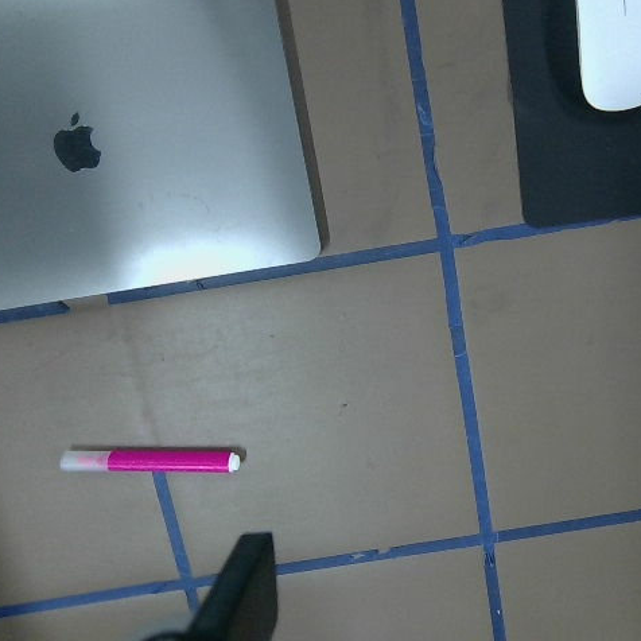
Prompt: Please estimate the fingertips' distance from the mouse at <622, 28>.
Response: 36.4 cm.

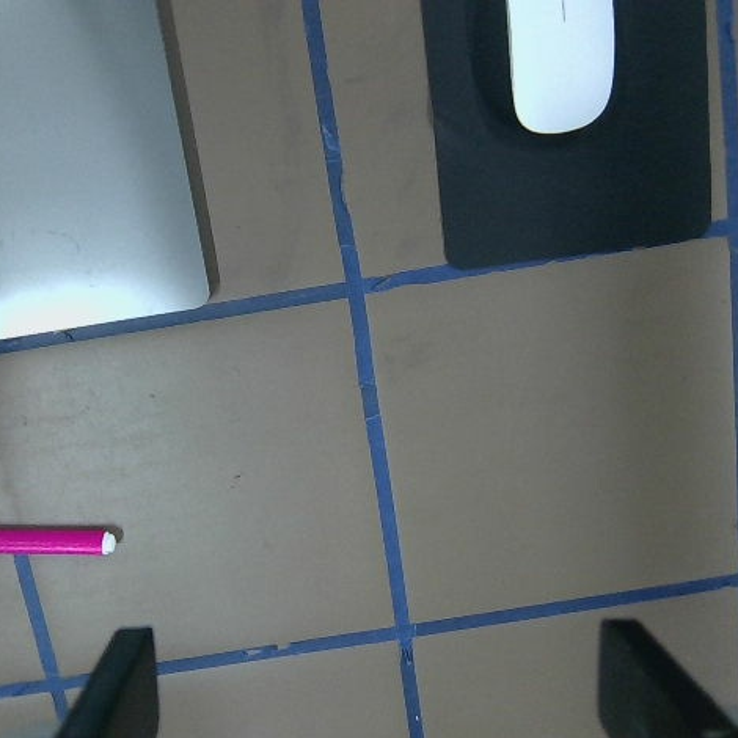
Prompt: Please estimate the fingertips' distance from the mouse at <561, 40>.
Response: 36.5 cm.

